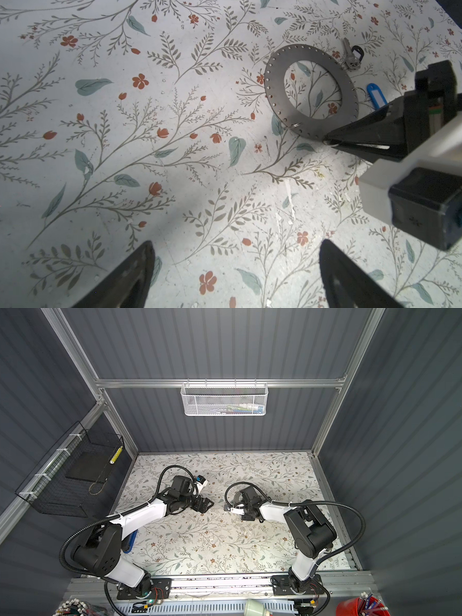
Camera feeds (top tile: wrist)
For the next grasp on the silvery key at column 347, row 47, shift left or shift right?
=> Right
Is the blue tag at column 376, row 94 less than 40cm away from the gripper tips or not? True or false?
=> True
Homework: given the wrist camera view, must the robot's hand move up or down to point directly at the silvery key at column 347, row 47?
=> Up
